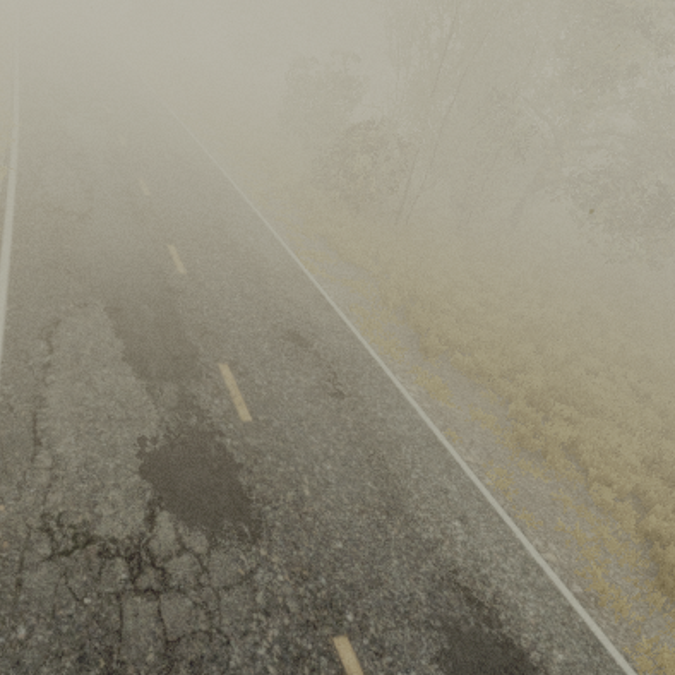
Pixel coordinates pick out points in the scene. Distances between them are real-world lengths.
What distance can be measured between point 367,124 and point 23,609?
19.1 meters

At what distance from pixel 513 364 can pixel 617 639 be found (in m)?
7.18

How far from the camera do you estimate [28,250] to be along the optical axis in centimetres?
1085

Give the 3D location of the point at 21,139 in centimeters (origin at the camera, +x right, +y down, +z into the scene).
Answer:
(-1033, -646, 1678)

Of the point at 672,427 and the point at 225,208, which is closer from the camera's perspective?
the point at 672,427

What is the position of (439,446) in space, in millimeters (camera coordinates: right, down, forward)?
(1702, 1895, 9786)

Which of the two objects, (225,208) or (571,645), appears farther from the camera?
(225,208)

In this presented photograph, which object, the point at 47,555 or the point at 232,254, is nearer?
the point at 47,555

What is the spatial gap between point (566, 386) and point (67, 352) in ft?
33.9

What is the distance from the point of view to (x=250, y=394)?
9.02 meters

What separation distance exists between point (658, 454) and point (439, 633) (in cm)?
830

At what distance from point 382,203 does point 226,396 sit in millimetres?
15636

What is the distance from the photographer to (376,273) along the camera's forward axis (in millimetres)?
16370

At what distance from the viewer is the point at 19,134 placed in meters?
17.2

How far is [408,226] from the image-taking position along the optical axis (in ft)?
67.4

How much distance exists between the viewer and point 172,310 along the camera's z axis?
10.5m

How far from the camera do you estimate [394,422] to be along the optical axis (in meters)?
9.89

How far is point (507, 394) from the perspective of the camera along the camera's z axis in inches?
491

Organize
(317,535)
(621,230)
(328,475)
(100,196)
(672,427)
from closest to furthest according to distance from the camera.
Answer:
1. (317,535)
2. (328,475)
3. (672,427)
4. (100,196)
5. (621,230)

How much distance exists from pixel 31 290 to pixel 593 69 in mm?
18647

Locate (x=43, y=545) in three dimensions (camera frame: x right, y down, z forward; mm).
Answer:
(-3217, 2282, 5573)

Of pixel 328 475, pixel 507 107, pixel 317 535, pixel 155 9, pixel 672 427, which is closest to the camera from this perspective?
pixel 317 535
